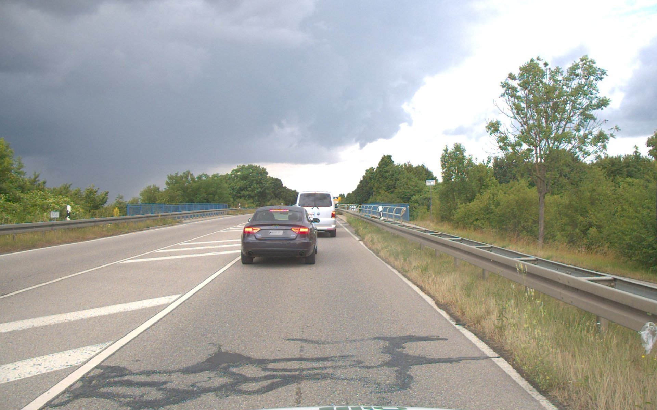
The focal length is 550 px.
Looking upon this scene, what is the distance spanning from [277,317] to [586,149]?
14.2 metres

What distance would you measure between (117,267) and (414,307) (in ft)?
25.9

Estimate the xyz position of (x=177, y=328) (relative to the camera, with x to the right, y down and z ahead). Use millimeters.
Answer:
(-1907, 1471, 6733)

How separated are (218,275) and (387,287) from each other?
375 cm

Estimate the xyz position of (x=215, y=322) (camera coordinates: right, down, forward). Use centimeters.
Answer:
(-152, 149, 710)

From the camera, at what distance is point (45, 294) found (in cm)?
926

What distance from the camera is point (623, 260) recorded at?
1355 centimetres

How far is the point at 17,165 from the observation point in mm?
28397

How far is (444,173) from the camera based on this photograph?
3427 centimetres

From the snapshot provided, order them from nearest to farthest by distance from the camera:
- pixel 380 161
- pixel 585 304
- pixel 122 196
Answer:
pixel 585 304
pixel 122 196
pixel 380 161

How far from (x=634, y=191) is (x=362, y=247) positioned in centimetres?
849

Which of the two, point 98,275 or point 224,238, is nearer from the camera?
point 98,275

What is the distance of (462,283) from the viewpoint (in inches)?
352

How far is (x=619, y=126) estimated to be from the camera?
18.7m

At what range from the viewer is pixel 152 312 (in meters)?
7.69

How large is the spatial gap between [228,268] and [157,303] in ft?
14.7

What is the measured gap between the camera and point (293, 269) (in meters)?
12.5

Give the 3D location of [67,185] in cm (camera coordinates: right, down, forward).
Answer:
(-1510, -88, 3133)

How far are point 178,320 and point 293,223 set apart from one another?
5.88 m

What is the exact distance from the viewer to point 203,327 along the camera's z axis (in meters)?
6.88

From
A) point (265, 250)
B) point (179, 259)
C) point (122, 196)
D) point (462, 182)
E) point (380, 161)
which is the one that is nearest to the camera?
point (265, 250)

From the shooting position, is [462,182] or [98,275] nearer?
[98,275]
